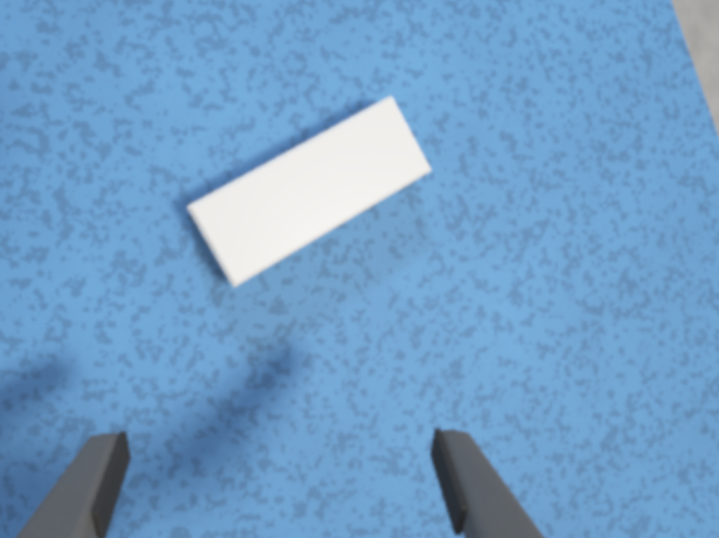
The remaining forward travel before the fingers are even with the block is 7 centimetres.
The distance from the camera to point (219,68) is 19 centimetres.
The gap between the jaw tips and point (707,267) is about 22 centimetres.
The side-to-side move that centers the gripper on the block is 1 centimetre to the right.
In the plane perpendicular to the gripper's axis, the tool must move to align with point (219,68) by 2 centimetres to the left and 7 centimetres up.
